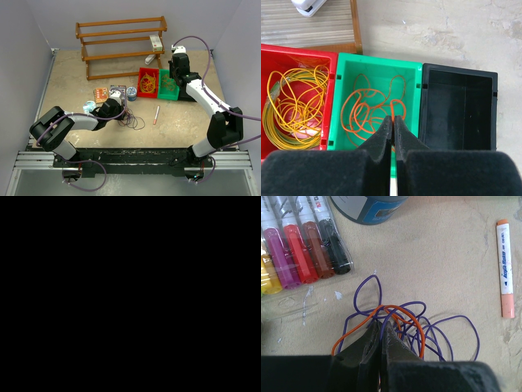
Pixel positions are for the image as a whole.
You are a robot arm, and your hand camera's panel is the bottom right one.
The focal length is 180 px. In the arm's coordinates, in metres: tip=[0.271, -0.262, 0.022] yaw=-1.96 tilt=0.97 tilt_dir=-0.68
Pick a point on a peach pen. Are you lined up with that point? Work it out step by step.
Peach pen: pixel (505, 269)
Going straight down, the gripper lands at: (378, 324)
Error right in the image ≈ 0.161 m
Error up in the image ≈ 0.063 m
Image right, in the arm's axes = (cos(yaw), sin(yaw)) = (cos(-1.96), sin(-1.96)) = (-0.379, -0.925)
Image up, in the arm's axes = (-sin(yaw), cos(yaw)) = (0.925, -0.379)
Move = error right × image right + error up × image up = 0.161 × (-0.379, -0.925) + 0.063 × (0.925, -0.379) = (-0.003, -0.173) m
New position = tip + move = (0.271, -0.262) + (-0.003, -0.173) = (0.268, -0.435) m
Length of the move = √((-0.003)² + (-0.173)²) = 0.173 m
Lined up (within 0.02 m)? 0.173 ≥ 0.02, so no
